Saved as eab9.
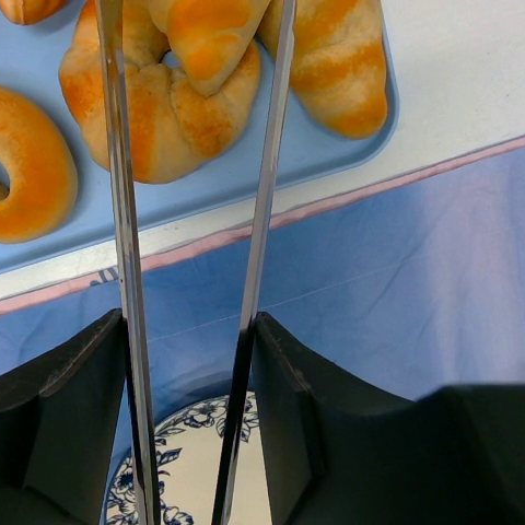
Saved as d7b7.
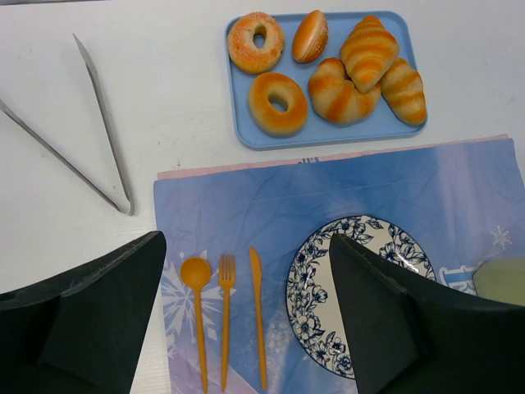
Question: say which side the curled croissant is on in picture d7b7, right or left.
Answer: right

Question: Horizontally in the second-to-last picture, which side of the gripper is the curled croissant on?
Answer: left

